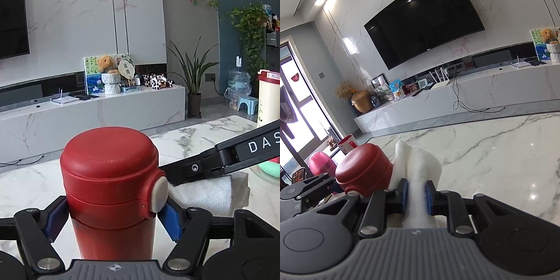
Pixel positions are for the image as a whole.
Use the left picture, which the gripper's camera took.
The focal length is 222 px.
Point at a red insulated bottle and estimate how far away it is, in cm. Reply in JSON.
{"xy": [112, 186], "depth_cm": 10.3}
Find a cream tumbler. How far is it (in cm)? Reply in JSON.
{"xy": [272, 100], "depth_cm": 44.8}
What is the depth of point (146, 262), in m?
0.061
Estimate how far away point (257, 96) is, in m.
2.272
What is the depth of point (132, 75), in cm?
174.0
